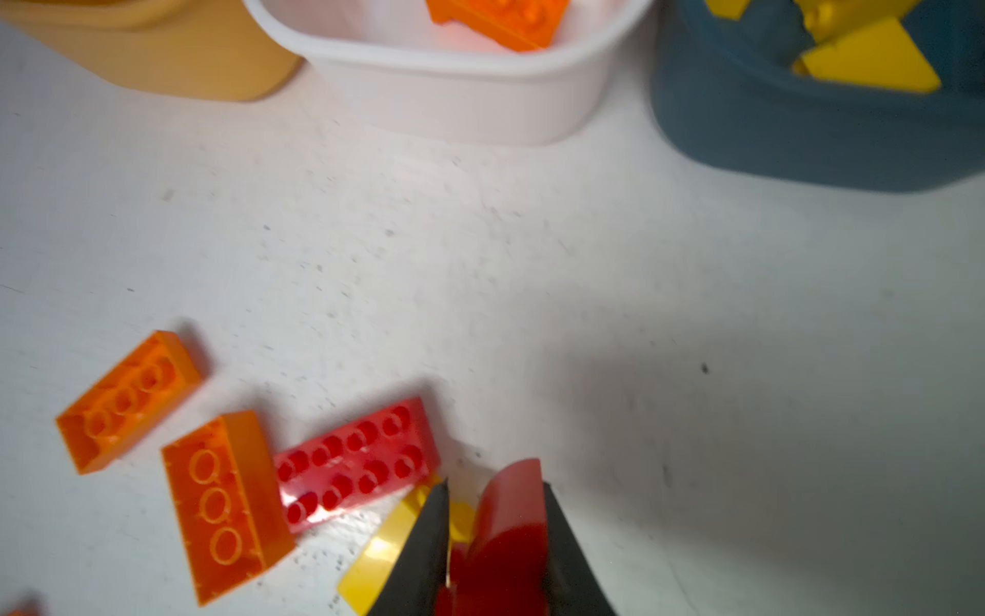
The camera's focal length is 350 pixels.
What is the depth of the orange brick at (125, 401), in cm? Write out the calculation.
Actual size ~ 3.5 cm
Endpoints: (103, 376), (150, 429)
Size in the image = sqrt((150 - 103)**2 + (429 - 376)**2) = 71 px
Depth = focal length * actual size / size in the image = 350 * 3.5 / 71 = 17.3 cm
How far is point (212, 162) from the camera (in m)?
0.201
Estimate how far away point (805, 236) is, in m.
0.160
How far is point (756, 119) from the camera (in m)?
0.123
